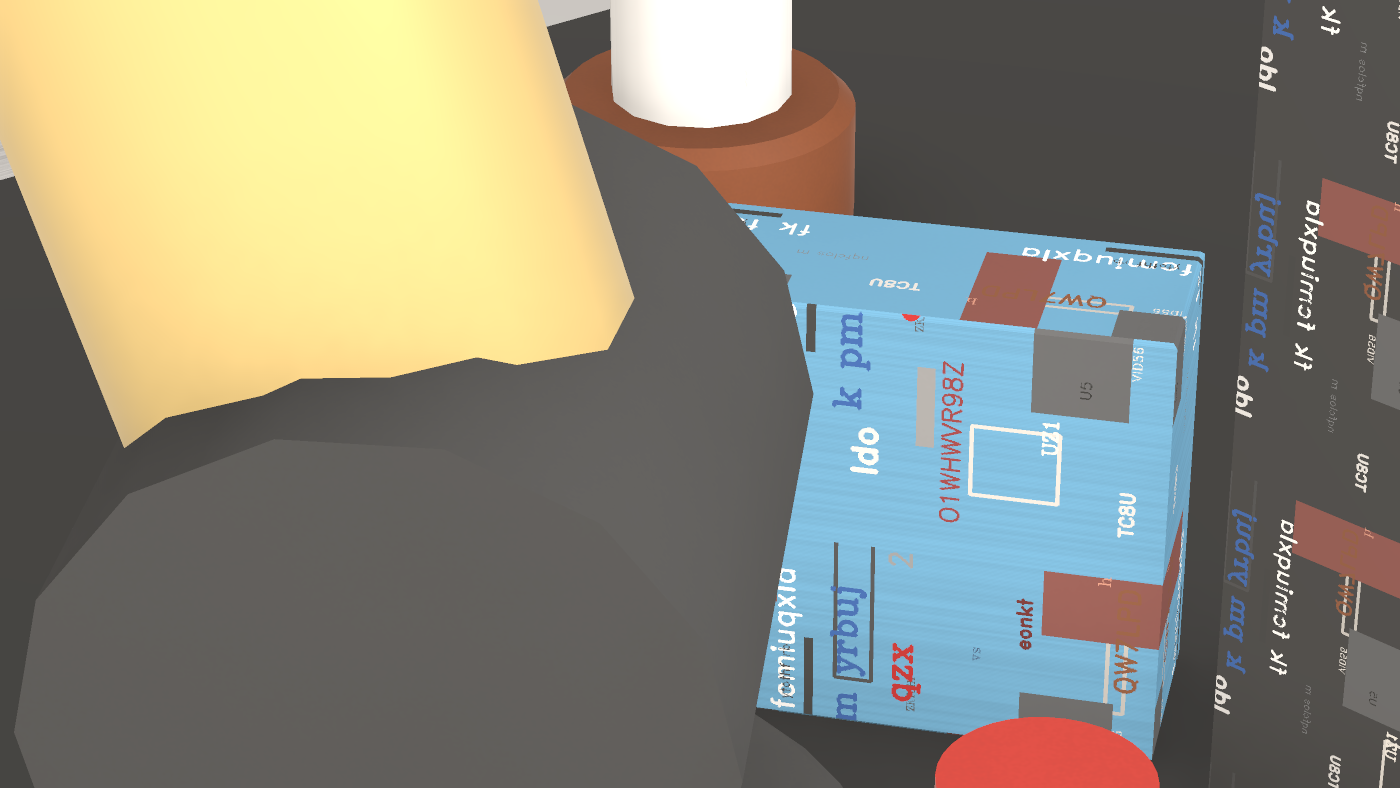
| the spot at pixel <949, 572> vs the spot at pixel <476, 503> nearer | the spot at pixel <476, 503> |
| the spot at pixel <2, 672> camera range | 74 cm |
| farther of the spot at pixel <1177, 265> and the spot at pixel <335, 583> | the spot at pixel <1177, 265> |
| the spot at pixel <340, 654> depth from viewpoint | 53 cm |
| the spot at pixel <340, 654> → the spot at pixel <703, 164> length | 35 cm |
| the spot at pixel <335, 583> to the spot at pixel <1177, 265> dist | 22 cm |
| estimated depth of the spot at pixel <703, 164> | 86 cm |
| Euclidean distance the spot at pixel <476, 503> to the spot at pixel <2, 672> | 25 cm |
